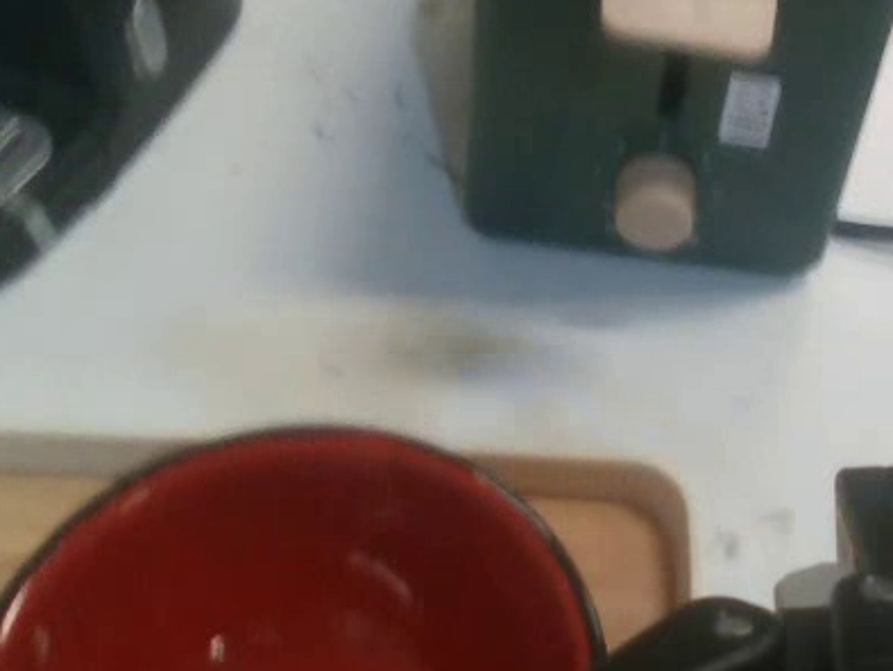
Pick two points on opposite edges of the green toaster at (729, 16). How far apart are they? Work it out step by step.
Physical size ~ 12.5 cm
Edge pixels: (476, 3), (888, 25)
Apparent size = sqrt((888 - 476)**2 + (25 - 3)**2) = 413 px
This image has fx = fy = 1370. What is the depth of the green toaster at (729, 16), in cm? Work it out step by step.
Depth = focal length * physical size / apparent size = 1370 * 12.5 / 413 = 41.5 cm
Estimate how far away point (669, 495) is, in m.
0.446
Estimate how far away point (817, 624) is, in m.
0.141
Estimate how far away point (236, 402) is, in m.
0.457
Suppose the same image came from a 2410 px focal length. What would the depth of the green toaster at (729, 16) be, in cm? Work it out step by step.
Depth = focal length * physical size / apparent size = 2410 * 12.5 / 413 = 72.9 cm
